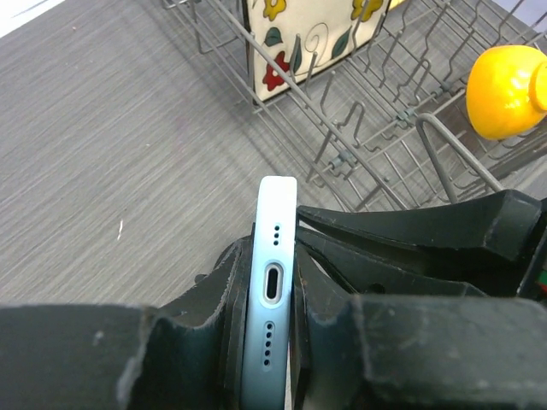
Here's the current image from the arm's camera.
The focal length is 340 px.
Measured from the camera, the table @ 103,128 is 0.43 m away.
The point at 101,72 sits 0.45 m from the camera.
The phone @ 275,222 has a depth from the camera of 0.10 m.
In camera coordinates, the point at 447,348 has a depth of 0.03 m.
From the viewpoint of this photo, the point at 128,30 is 0.48 m away.
